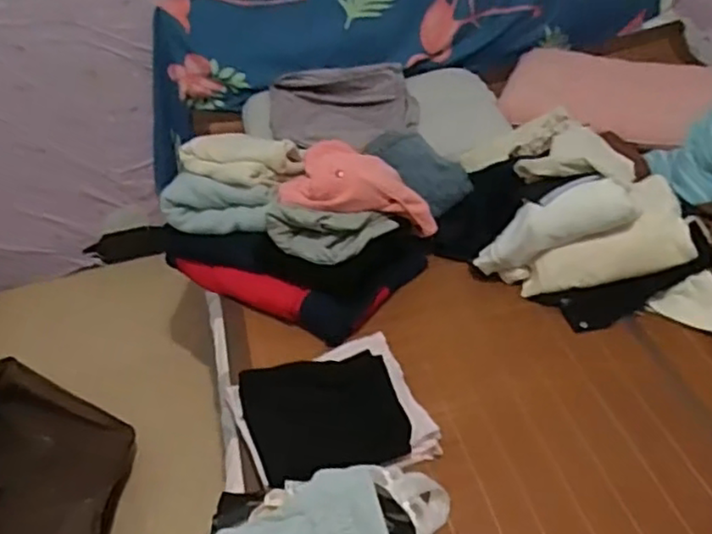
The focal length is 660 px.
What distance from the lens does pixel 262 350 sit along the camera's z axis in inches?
49.20

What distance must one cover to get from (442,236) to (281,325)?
0.42m

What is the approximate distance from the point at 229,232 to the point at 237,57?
658 mm

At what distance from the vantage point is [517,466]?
105.5 cm

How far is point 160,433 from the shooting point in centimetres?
155.0

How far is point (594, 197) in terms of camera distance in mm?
1247

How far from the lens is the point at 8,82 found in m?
1.75

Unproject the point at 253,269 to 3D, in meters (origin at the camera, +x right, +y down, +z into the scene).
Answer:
(-0.211, 0.004, 1.356)

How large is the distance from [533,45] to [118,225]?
1431 millimetres

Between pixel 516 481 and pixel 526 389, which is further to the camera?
pixel 526 389

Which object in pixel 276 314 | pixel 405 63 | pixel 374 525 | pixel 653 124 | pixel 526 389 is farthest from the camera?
pixel 405 63

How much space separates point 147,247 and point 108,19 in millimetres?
755

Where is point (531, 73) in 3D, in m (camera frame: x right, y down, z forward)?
(0.516, -0.568, 1.943)

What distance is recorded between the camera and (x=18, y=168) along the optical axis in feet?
6.38

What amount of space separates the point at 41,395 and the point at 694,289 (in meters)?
1.40

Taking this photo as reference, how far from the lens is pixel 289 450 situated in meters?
1.05

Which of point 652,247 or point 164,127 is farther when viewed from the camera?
point 164,127

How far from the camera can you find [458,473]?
1.06 meters

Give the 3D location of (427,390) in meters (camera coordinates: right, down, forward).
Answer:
(0.128, 0.221, 1.188)

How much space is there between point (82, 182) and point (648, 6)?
6.040ft

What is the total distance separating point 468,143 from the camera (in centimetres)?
171.7

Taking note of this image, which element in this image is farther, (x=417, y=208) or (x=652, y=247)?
(x=417, y=208)

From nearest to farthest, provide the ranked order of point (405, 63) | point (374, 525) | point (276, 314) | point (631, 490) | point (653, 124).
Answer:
point (374, 525)
point (631, 490)
point (276, 314)
point (653, 124)
point (405, 63)
